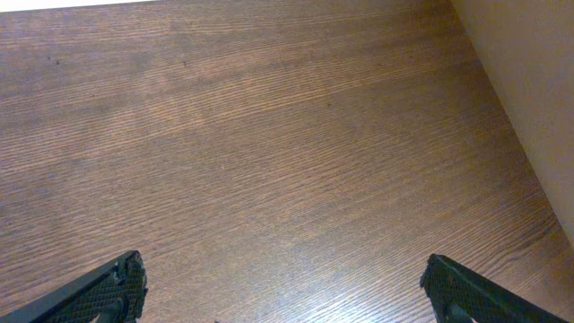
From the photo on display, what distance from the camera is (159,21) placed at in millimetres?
309

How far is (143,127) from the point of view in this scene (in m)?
0.275

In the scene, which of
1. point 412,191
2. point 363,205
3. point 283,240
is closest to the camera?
point 283,240

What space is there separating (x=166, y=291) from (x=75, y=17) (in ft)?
0.903

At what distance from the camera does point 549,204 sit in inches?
16.30

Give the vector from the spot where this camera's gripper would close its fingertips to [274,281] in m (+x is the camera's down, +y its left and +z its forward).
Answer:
(0.079, 0.009, 0.178)

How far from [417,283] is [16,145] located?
15.95 inches

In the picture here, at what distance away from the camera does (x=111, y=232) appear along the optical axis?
245 millimetres

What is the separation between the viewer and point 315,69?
1.160 feet

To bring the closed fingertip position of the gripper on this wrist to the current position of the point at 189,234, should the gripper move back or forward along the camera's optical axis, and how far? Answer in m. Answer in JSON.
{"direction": "forward", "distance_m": 0.167}

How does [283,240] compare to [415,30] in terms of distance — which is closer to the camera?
[283,240]

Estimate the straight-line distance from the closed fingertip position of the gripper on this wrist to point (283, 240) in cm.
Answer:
19.6

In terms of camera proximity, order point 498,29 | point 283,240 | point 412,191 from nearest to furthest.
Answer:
point 283,240, point 412,191, point 498,29

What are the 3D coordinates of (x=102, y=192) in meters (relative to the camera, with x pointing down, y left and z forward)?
(0.028, 0.158, 0.251)

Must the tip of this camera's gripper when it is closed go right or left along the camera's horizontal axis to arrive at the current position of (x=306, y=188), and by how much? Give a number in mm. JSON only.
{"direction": "right", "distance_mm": 23}

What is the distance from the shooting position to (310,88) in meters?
0.344

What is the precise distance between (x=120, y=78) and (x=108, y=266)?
256 millimetres

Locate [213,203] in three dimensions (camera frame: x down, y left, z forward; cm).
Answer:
(4.1, 6.8, 27.6)

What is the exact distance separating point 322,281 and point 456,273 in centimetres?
22.6

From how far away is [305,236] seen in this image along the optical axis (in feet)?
0.961

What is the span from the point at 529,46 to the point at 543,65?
3.2 cm

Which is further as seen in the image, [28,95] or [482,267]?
[482,267]

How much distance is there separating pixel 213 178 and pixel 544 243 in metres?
0.446

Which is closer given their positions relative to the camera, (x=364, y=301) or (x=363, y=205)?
(x=364, y=301)

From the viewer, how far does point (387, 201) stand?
0.333 m

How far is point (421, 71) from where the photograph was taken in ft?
1.339

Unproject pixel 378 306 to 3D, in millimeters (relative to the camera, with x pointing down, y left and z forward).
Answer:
(149, -96, 296)
